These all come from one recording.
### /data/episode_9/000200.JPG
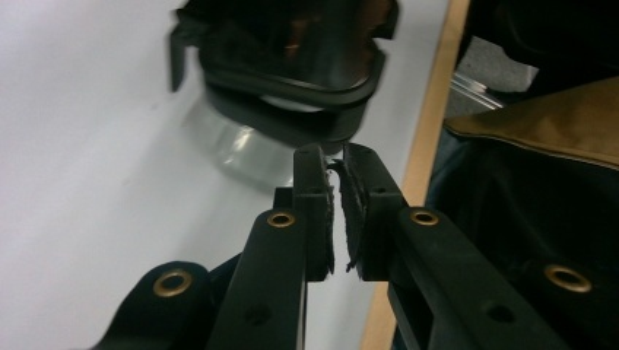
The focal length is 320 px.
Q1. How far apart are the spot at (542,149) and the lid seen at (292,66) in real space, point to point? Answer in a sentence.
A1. The lid seen at (292,66) lies at a distance from the spot at (542,149) of about 254 millimetres.

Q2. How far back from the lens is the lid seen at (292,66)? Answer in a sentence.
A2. Seen from the camera, the lid seen at (292,66) lies at a depth of 125 millimetres.

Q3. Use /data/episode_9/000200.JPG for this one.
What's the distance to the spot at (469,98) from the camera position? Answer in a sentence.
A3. The range from the camera to the spot at (469,98) is 1471 millimetres.

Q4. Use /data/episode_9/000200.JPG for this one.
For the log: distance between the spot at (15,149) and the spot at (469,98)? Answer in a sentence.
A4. Between the spot at (15,149) and the spot at (469,98), the distance is 1619 millimetres.

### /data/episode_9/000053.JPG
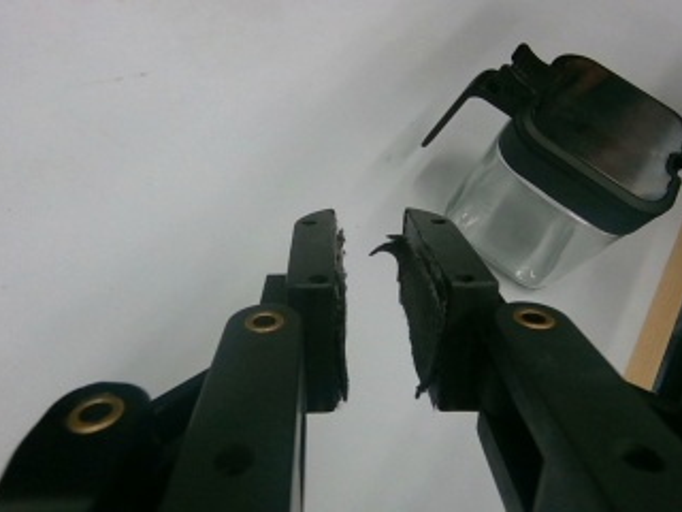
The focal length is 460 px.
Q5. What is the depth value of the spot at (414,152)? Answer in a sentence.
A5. The distance from the camera to the spot at (414,152) comes out to 292 millimetres.

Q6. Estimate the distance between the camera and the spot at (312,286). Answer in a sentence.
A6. The spot at (312,286) appears at a camera distance of 83 millimetres.

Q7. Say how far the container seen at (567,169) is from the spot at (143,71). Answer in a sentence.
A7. The segment joining the container seen at (567,169) and the spot at (143,71) has a length of 239 millimetres.

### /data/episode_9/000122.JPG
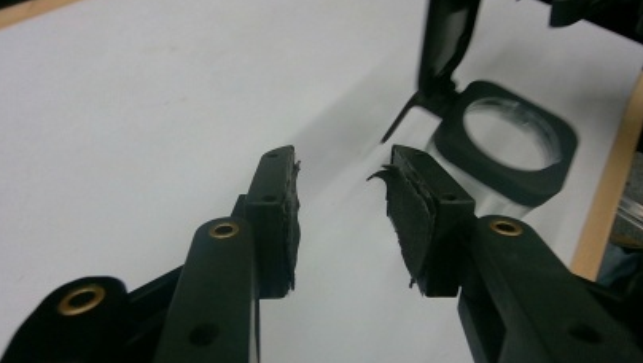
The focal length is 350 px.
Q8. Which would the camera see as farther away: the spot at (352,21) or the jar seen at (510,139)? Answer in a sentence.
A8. In terms of distance to the camera, between the spot at (352,21) and the jar seen at (510,139) the larger belongs to the spot at (352,21).

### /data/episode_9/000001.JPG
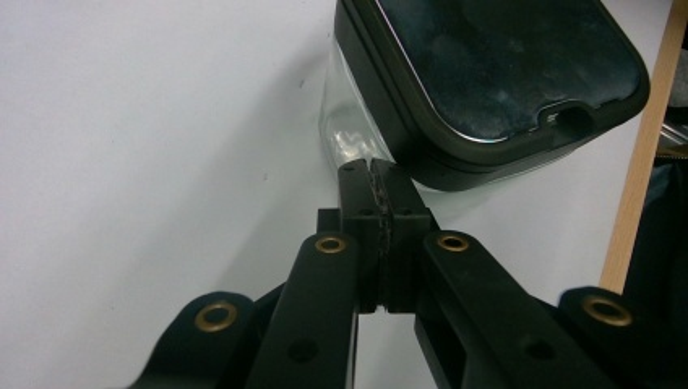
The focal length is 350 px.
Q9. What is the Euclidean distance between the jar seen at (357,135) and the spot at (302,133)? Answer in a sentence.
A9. A string stretched from the jar seen at (357,135) to the spot at (302,133) would measure 38 millimetres.

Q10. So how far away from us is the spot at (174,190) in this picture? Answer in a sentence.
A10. From the lens, the spot at (174,190) is about 153 millimetres away.

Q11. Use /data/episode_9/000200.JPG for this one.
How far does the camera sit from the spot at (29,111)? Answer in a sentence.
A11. The estimated depth of the spot at (29,111) from the camera is 186 millimetres.

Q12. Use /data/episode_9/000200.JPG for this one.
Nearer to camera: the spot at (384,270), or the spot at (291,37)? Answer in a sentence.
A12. Of the spot at (384,270) and the spot at (291,37), the camera is closer to the spot at (384,270).

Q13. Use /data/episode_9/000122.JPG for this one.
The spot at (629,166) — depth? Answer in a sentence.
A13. In camera coordinates, the spot at (629,166) has a depth of 333 millimetres.

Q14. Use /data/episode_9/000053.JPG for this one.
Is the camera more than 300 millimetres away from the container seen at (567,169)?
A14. no

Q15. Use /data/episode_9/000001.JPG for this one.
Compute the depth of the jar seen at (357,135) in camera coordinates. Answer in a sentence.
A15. The image puts the jar seen at (357,135) at a depth of 145 millimetres.

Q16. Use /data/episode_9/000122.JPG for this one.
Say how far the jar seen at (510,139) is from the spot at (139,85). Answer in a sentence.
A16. The straight-line distance between the jar seen at (510,139) and the spot at (139,85) is 338 millimetres.

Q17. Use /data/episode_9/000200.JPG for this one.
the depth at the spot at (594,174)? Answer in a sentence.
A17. The spot at (594,174) is at a depth of 233 millimetres.

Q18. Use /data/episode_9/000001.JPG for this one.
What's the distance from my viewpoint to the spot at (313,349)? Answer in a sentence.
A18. Judging by eye, the spot at (313,349) is 52 millimetres from the camera.

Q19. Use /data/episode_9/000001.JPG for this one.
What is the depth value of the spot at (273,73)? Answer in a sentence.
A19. Seen from the camera, the spot at (273,73) lies at a depth of 181 millimetres.

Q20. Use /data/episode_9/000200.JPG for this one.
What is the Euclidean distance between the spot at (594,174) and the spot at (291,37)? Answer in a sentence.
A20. The distance from the spot at (594,174) to the spot at (291,37) is 247 millimetres.

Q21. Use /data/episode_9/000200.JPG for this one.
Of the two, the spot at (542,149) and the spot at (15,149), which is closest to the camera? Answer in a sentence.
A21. Of the spot at (542,149) and the spot at (15,149), the one in front from the camera's view is the spot at (15,149).

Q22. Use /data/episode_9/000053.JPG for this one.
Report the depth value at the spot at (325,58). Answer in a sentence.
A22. The distance from the camera to the spot at (325,58) comes out to 313 millimetres.

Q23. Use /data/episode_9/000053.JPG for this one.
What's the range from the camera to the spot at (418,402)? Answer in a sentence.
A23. Seen from the camera, the spot at (418,402) lies at a depth of 220 millimetres.

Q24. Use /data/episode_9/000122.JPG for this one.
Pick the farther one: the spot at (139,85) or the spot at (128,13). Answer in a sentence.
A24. Of the spot at (139,85) and the spot at (128,13), the more distant from the viewpoint is the spot at (128,13).

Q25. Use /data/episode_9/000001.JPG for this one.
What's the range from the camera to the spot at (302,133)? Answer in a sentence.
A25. The spot at (302,133) has a depth from the camera of 172 millimetres.

